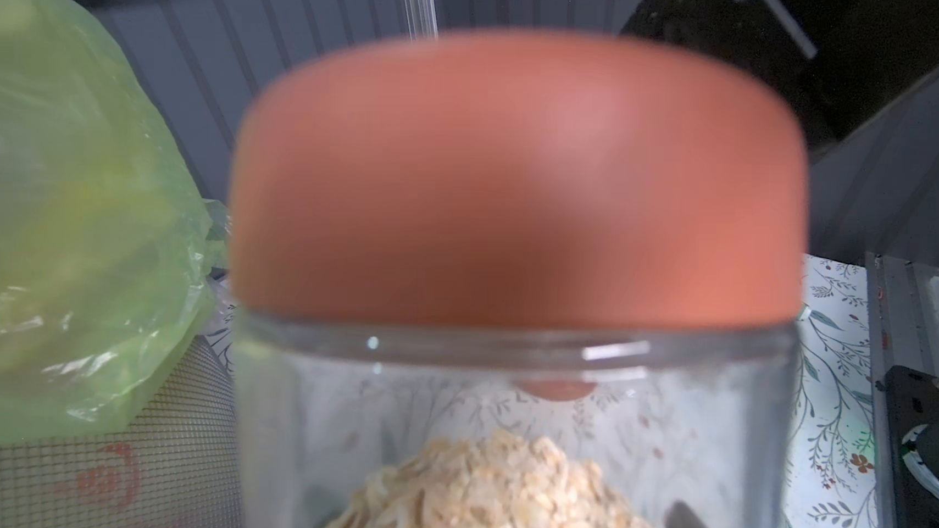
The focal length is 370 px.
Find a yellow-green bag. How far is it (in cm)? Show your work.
Position in the image: (96, 252)
Edge pixels: (100, 24), (100, 432)
Apparent size = 432 − 24 = 408 px
Actual size ≈ 15.9 cm
Distance from the camera = focal length × actual size / apparent size = 370 × 15.9 / 408 = 14.4 cm
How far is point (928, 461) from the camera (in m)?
0.269
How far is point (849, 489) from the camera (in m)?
0.281
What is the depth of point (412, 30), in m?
0.660
